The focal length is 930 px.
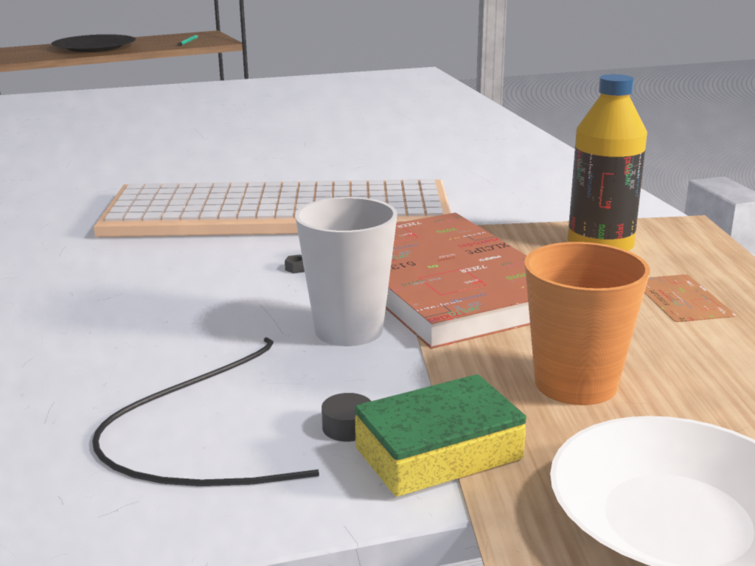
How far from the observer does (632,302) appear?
0.60 m

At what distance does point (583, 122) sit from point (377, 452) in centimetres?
43.6

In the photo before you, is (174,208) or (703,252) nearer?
(703,252)

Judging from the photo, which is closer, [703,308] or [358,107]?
[703,308]

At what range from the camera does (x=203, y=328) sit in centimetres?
75.3

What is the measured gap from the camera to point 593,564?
0.49m

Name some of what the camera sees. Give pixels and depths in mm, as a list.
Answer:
- nut (294, 264): 848 mm
- cup (582, 318): 601 mm

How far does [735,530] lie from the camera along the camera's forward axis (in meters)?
0.51

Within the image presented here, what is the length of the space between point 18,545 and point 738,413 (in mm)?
458

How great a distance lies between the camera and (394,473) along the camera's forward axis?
539 millimetres

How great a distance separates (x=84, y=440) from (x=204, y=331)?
0.534 feet

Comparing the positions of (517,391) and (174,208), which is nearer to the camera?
(517,391)

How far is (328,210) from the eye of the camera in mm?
739

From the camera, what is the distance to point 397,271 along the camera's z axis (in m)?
0.79

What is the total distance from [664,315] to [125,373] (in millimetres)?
428

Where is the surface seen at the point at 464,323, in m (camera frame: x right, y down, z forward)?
(0.068, 0.031, 0.721)

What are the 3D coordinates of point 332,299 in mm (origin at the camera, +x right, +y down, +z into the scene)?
(-34, 13, 703)

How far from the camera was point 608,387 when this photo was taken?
2.087 feet
